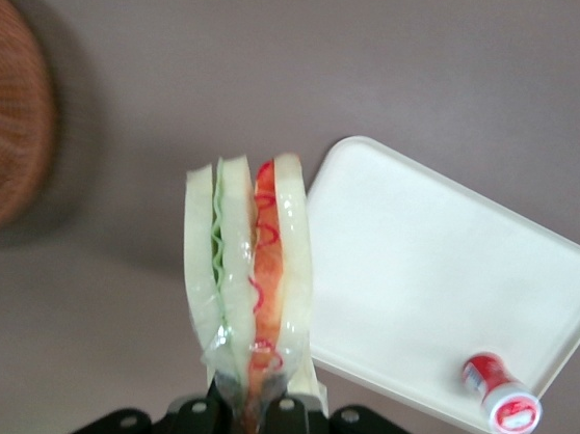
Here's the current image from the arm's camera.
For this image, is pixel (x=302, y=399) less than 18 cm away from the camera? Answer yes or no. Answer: yes
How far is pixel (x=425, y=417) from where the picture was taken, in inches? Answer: around 19.9 in
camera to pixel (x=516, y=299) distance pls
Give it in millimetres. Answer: around 464 mm
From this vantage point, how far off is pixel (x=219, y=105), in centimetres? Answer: around 43.3 cm
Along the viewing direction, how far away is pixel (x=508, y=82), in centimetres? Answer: around 41.3 cm
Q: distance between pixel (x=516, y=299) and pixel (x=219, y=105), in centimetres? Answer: around 40.6 cm
